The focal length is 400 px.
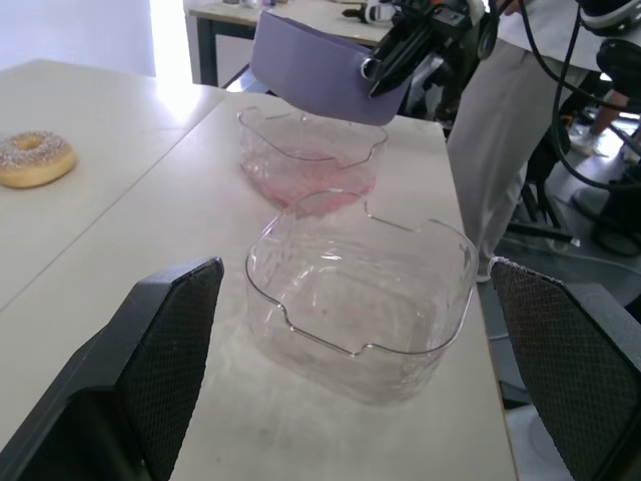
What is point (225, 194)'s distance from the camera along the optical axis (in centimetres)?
45.6

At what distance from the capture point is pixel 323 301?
34.6 centimetres

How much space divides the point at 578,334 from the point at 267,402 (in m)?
0.234

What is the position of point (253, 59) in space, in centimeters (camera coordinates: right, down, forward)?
(-7.2, -19.3, 41.6)

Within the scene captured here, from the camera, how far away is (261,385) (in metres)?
0.277

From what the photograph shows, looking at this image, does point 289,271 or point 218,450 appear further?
point 289,271

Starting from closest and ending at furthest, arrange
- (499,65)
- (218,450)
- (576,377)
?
(576,377) → (218,450) → (499,65)

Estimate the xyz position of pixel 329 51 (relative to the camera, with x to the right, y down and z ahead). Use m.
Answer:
(0.007, -0.165, 0.341)

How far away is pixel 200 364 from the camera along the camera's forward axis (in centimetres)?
8.5

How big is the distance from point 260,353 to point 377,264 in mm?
149

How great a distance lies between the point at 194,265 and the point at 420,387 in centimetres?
24.7

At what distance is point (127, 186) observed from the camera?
45.0 cm

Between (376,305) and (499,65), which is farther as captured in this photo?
(499,65)

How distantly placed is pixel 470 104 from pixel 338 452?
0.903 meters

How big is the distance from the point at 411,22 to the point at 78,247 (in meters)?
0.370

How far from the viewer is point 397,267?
1.283 feet

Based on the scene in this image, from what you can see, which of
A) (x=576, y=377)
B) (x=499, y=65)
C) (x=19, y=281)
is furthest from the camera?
(x=499, y=65)

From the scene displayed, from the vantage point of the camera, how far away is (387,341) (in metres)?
0.319

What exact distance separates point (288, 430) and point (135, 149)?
421 millimetres

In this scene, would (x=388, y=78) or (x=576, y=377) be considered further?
(x=388, y=78)

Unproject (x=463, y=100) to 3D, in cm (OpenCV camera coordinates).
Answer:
(35.0, -34.6, 96.5)

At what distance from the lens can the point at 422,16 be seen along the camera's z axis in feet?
1.143

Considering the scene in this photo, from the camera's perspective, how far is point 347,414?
0.877 ft
